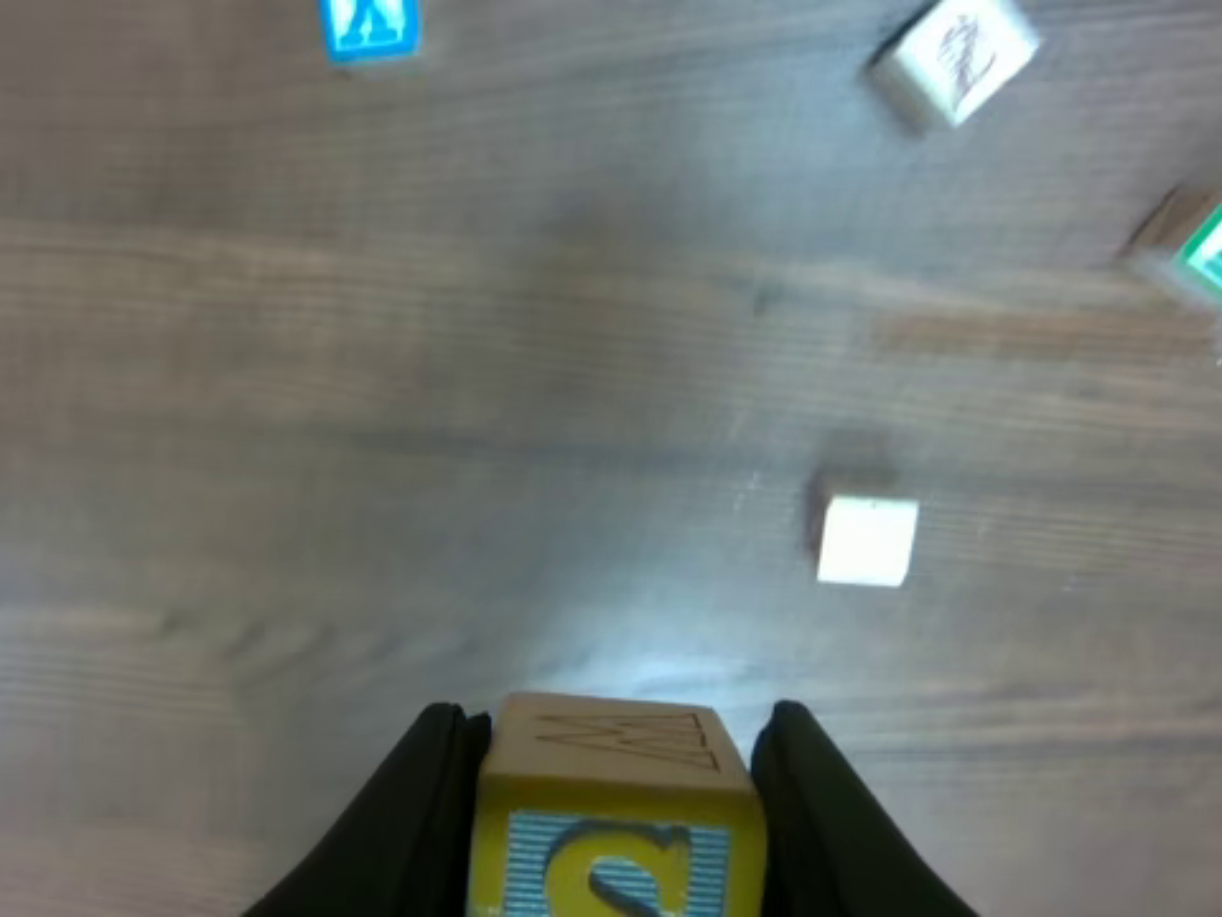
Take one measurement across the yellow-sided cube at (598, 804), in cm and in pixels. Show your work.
True span ≈ 2.6 cm
Endpoints: (477, 804), (759, 804)
Apparent span = 759 − 477 = 282 px
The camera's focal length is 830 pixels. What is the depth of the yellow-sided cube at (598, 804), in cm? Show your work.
Distance = focal length × true span ÷ apparent span = 830 × 2.6 ÷ 282 = 7.7 cm
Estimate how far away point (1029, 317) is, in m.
0.293
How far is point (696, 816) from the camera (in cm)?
7.4
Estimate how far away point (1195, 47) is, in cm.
26.4
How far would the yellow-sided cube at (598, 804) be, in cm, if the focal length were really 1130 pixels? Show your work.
Distance = focal length × true span ÷ apparent span = 1130 × 2.6 ÷ 282 = 10.4 cm
